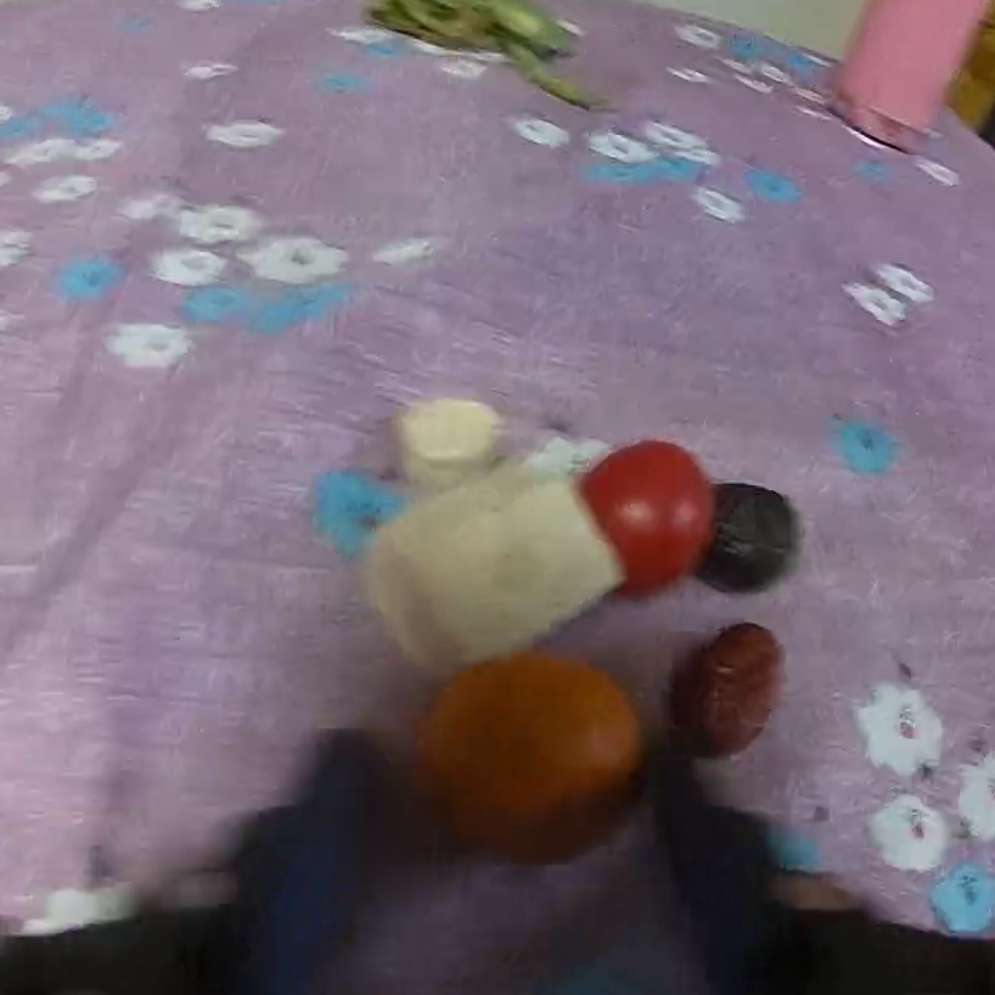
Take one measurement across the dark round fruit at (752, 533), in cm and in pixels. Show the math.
Real size ≈ 2.3 cm
Opposite edges: (741, 593), (762, 488)
Size in the image = √((762 − 741)² + (593 − 488)²) = 107 px
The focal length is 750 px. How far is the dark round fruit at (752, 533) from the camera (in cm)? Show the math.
Distance from the camera = focal length × real size ÷ size in the image = 750 × 2.3 ÷ 107 = 16.1 cm
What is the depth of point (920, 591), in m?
0.172
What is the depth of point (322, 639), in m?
0.139
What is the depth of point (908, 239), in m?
0.282
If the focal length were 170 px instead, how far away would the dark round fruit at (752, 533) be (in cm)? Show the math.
Distance from the camera = focal length × real size ÷ size in the image = 170 × 2.3 ÷ 107 = 3.7 cm
